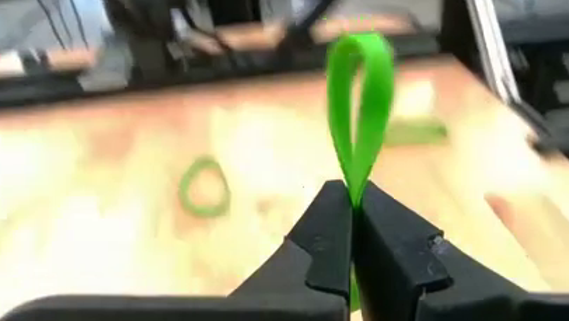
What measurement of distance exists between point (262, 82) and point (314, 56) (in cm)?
6.9

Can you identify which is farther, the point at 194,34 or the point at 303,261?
the point at 194,34

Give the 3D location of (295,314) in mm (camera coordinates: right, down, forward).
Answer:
(1, 12, 35)

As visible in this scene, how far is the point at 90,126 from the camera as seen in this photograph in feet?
1.567

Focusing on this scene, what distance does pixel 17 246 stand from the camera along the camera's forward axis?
1.129 feet

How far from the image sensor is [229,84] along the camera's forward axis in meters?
0.528

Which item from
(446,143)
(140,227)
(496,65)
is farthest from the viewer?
(496,65)

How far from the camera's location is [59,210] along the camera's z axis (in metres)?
0.373

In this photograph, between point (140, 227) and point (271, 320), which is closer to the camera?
point (271, 320)

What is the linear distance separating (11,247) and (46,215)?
0.035 m

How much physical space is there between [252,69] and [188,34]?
10.9cm

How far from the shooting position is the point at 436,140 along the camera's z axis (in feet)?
1.337

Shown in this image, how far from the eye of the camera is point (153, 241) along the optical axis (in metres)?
0.336

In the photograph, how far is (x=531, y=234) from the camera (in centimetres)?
30.8

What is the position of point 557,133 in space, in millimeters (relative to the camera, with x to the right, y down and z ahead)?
(241, -23, 387)

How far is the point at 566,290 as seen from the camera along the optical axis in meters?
0.270

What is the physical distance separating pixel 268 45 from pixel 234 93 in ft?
0.284

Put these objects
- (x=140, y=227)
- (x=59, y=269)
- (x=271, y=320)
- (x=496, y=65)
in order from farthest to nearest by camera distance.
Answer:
(x=496, y=65), (x=140, y=227), (x=59, y=269), (x=271, y=320)

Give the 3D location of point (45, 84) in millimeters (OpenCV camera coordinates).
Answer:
(-275, -88, 531)

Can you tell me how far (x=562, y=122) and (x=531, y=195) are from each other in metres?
0.338

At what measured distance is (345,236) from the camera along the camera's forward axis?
0.250ft

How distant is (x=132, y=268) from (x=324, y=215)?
10.38 inches
